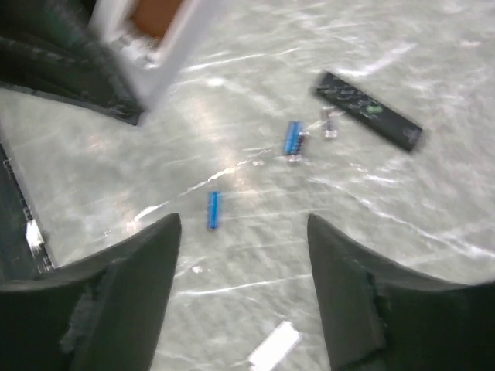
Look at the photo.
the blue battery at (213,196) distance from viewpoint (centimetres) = 35.7
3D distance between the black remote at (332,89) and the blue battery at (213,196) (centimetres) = 20.4
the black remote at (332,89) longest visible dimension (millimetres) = 146
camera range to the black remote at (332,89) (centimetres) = 38.8
